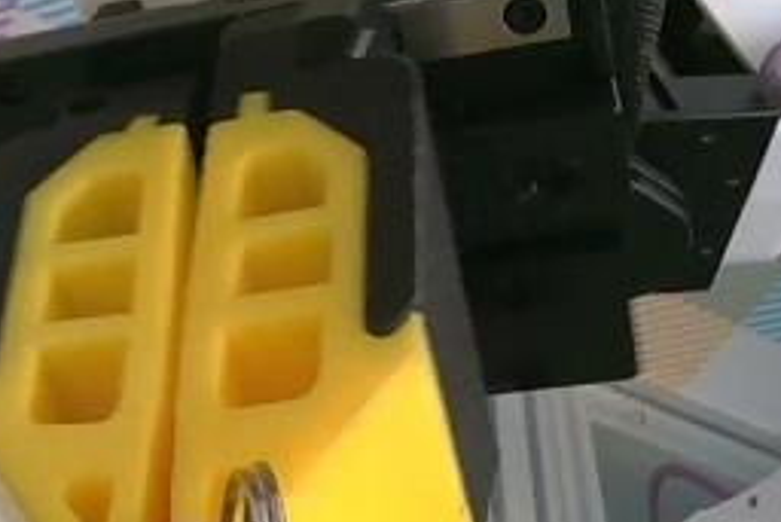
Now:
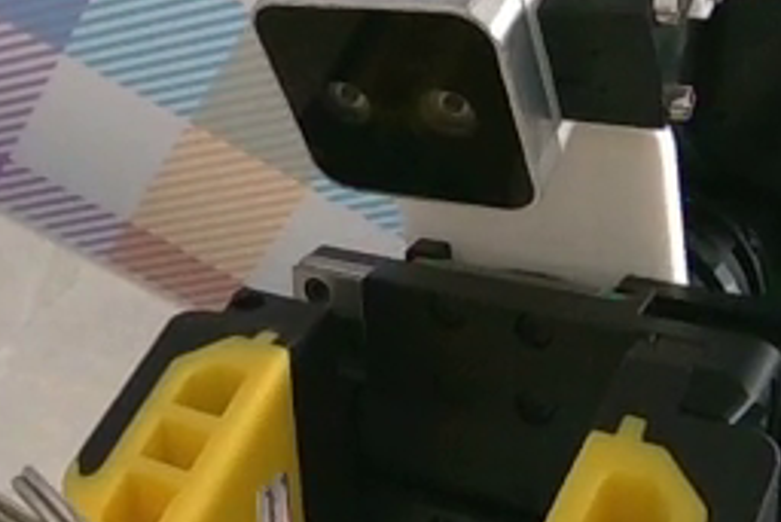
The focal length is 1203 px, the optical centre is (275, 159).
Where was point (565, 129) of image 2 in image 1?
moved
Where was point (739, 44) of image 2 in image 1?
moved
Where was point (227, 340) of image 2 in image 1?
moved
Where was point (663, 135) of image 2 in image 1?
moved
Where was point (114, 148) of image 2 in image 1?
hidden
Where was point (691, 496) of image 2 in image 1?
moved
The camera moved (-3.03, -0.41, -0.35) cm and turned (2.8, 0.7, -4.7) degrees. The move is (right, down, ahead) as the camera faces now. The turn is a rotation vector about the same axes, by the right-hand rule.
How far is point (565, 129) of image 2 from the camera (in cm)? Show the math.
Same point in image 1: it moved, so can't triangulate
Depth ≈ 19.7 cm
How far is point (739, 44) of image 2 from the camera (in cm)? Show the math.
Same point in image 1: it moved, so can't triangulate
Depth ≈ 23.8 cm
